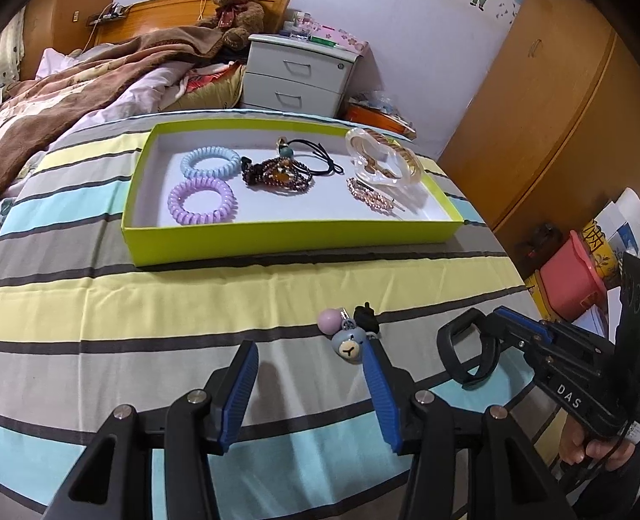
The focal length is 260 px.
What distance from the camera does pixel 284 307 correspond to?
0.154m

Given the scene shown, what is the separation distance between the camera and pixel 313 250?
18.8 cm

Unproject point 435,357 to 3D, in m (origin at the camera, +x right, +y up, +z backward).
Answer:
(0.082, -0.067, -0.162)

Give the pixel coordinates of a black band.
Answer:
(462,352)

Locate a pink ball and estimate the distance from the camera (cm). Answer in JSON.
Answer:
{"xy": [329, 322], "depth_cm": 14.5}

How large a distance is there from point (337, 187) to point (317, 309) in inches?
5.19

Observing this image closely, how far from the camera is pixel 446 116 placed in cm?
115.8

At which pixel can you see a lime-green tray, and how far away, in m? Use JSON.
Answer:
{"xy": [270, 237], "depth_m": 0.158}

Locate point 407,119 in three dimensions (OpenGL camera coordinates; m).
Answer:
(0.482, 0.774, -1.229)

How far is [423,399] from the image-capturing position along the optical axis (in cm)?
7.0

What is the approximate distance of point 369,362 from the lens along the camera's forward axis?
104 mm

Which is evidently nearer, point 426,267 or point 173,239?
point 173,239

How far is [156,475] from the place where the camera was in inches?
2.86

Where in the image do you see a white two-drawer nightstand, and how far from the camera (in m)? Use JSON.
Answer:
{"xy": [300, 77], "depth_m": 0.797}

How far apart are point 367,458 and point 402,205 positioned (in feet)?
0.762

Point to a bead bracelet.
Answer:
(279, 177)

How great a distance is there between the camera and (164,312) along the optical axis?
0.415 feet

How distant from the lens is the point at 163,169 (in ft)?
0.642

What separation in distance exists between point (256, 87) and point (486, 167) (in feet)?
3.030

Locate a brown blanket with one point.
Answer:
(57,105)

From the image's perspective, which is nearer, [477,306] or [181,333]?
[181,333]

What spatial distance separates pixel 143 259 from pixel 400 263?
0.613 ft
